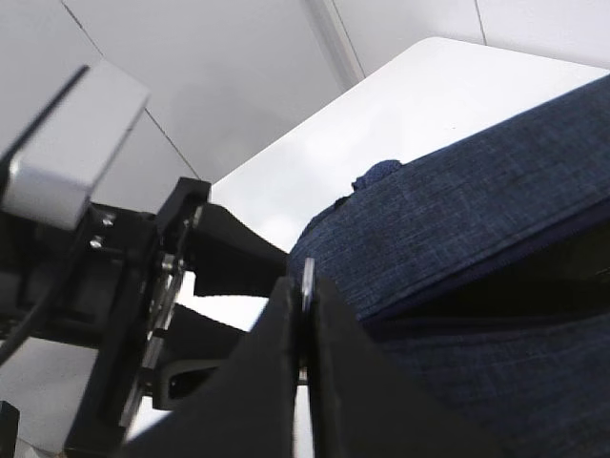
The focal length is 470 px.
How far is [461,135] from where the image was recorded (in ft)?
1.757

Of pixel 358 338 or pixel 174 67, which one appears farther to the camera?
pixel 174 67

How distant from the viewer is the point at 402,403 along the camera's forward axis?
0.068m

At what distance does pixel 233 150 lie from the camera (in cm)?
114.1

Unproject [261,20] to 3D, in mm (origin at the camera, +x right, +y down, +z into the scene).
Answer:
(-97, -407, 1002)

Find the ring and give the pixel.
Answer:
[307, 275]

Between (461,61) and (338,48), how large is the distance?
0.492 meters

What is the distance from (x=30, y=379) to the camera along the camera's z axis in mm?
1255

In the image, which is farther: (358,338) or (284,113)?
(284,113)

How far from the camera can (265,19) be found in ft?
3.290

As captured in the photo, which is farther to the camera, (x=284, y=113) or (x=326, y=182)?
(x=284, y=113)

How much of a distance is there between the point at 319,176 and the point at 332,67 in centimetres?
58.1

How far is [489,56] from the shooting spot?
0.632 metres

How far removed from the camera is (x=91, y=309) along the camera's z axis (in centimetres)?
18.7

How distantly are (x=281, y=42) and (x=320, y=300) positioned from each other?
1018mm

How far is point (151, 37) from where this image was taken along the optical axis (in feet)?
3.105

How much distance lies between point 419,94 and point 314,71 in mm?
507

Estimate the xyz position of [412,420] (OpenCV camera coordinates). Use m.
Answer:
(0.014, 0.028, 0.064)
